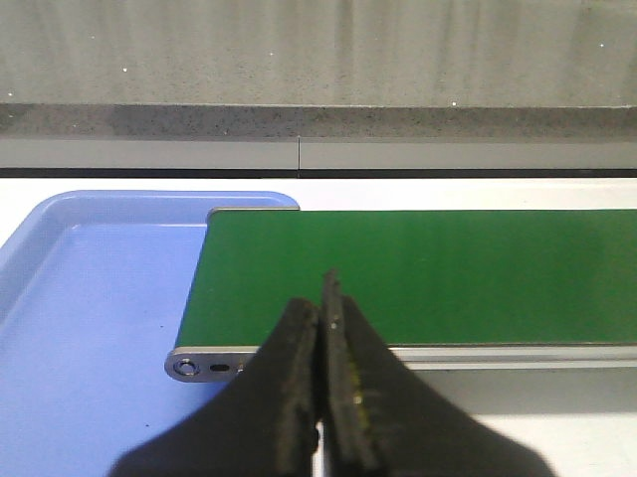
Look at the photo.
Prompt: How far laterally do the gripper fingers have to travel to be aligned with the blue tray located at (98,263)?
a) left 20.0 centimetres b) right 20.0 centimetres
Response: a

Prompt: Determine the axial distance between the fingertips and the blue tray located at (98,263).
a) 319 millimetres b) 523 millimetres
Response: a

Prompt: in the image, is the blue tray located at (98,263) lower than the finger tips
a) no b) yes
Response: a

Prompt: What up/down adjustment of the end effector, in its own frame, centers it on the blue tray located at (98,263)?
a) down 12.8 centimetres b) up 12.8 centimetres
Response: a

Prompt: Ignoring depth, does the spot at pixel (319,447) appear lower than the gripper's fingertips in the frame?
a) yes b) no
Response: a

